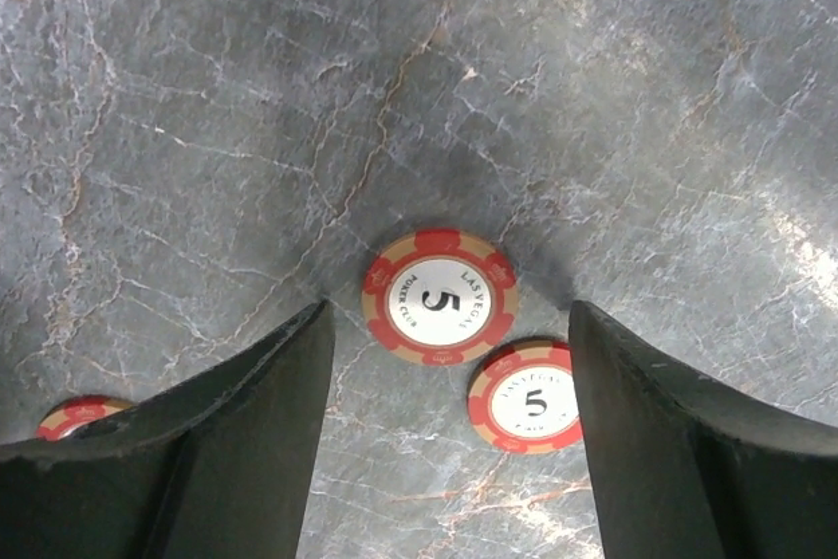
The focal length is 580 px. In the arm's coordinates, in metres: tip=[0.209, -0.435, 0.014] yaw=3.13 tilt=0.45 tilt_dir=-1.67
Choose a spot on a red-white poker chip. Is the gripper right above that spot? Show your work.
Red-white poker chip: at (522, 390)
Where the gripper would land: (450, 310)
Error right in the image ≈ 0.020 m
Error up in the image ≈ -0.028 m
Image right, in the arm's axes = (cos(yaw), sin(yaw)) = (cos(3.13), sin(3.13)) = (-1.000, 0.012)
Image up, in the arm's axes = (-sin(yaw), cos(yaw)) = (-0.012, -1.000)
Move = error right * image right + error up * image up = 0.020 * (-1.000, 0.012) + (-0.028) * (-0.012, -1.000) = (-0.020, 0.028) m
Goal = tip + move = (0.209, -0.435) + (-0.020, 0.028) = (0.189, -0.407) m
Distance to move = sqrt((-0.020)^2 + 0.028^2) = 0.034 m
Lined up (within 0.02 m)? 0.034 >= 0.02, so no
